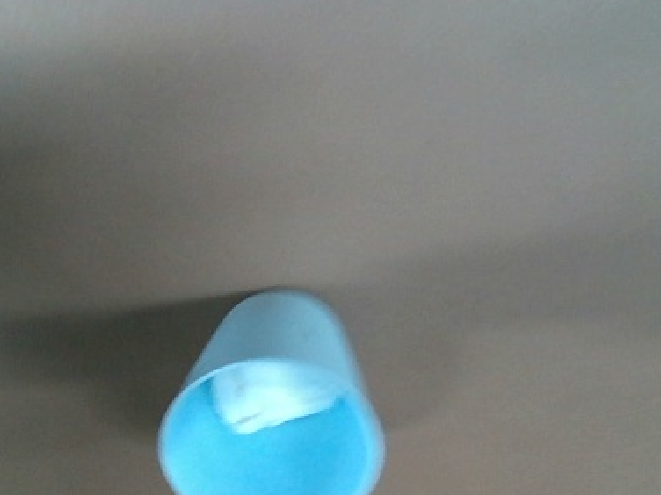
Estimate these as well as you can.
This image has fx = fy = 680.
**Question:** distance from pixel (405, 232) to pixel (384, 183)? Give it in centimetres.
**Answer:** About 2.3 cm, straight-line.

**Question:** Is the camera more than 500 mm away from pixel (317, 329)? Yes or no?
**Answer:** No

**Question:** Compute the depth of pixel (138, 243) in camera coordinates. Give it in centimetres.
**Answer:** Looks like 29.2 cm.

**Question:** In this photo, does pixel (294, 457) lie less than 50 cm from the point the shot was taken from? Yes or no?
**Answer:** Yes

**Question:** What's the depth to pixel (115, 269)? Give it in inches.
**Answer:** About 11.7 in from the camera.

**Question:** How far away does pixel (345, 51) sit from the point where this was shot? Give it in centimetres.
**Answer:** Roughly 26.7 cm.

